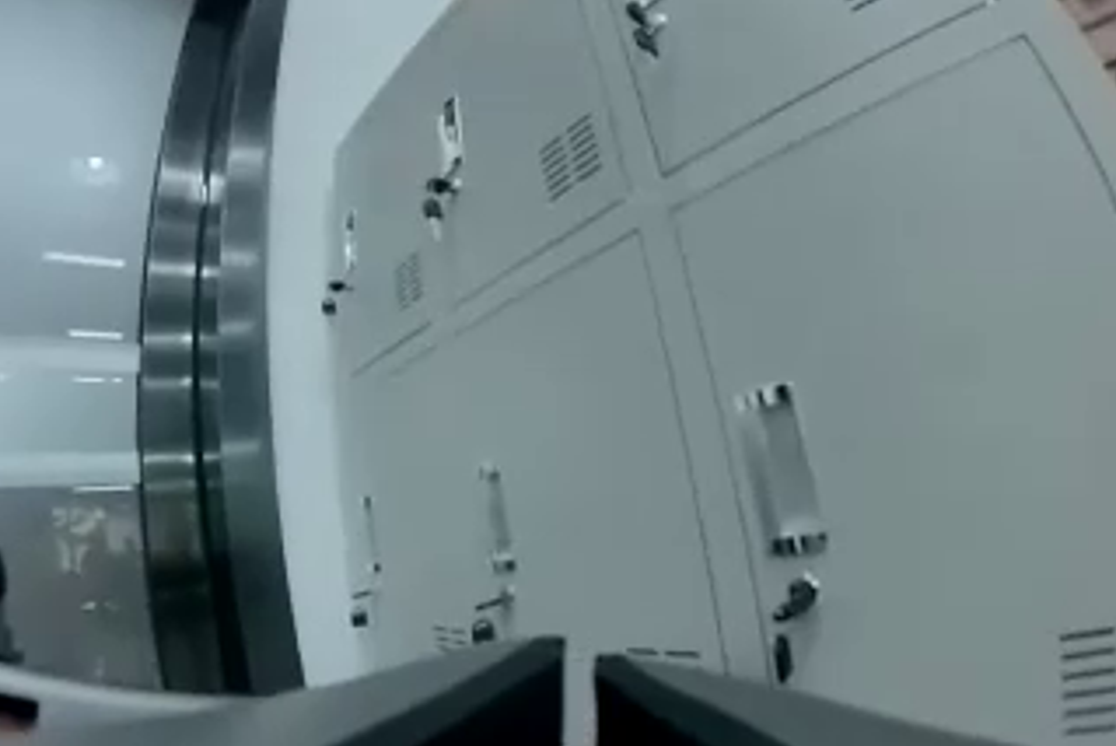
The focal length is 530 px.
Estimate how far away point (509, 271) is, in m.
0.507
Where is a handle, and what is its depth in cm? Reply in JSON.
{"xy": [774, 453], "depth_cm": 31.9}
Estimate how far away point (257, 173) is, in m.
0.780
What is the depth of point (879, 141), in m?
0.280
